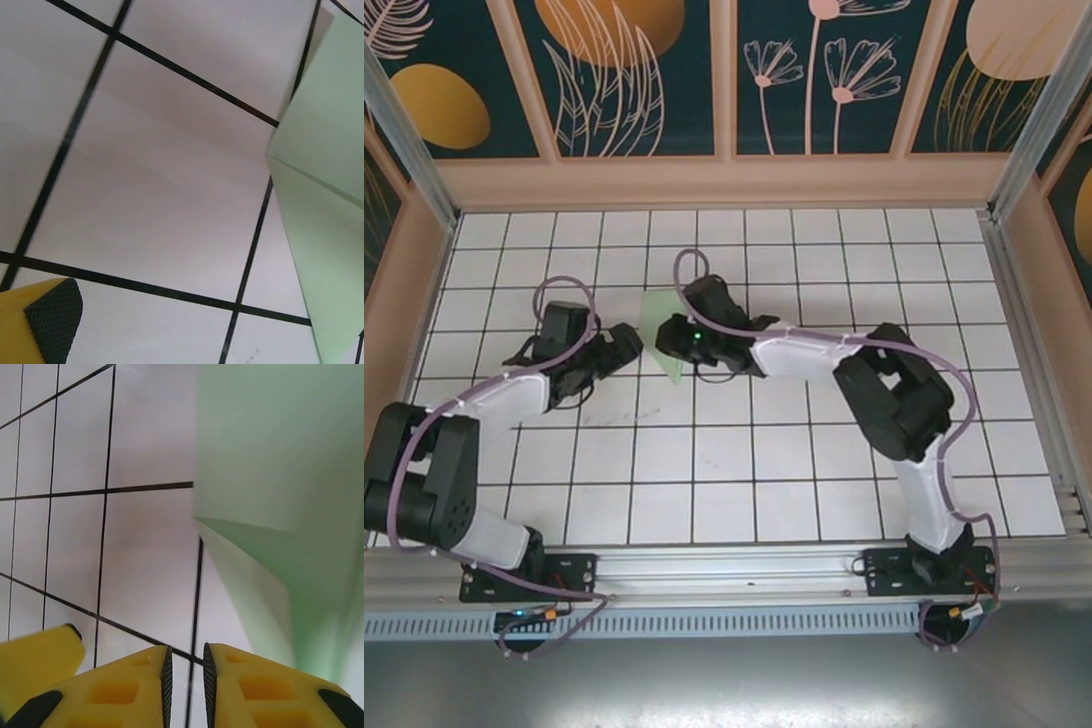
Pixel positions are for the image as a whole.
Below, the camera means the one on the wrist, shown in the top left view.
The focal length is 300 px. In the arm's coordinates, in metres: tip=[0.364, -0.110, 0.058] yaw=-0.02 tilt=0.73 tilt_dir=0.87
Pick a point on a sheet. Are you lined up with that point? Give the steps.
Sheet: pixel (358, 113)
Spot straight below the gripper: (170, 266)
Gap right in the picture ≈ 0.129 m
Gap up in the picture ≈ 0.091 m
Picture right, in the arm's axes = (cos(yaw), sin(yaw)) = (cos(-0.02), sin(-0.02)) = (1.000, -0.020)
Picture up, in the arm's axes = (-sin(yaw), cos(yaw)) = (0.020, 1.000)
Move = gap right × picture right + gap up × picture up = 0.129 × (1.000, -0.020) + 0.091 × (0.020, 1.000) = (0.131, 0.088) m
New position = tip + move = (0.364, -0.110) + (0.131, 0.088) = (0.495, -0.022) m
Length of the move = √(0.131² + 0.088²) = 0.158 m
Lined up (within 0.02 m)? 0.158 ≥ 0.02, so no
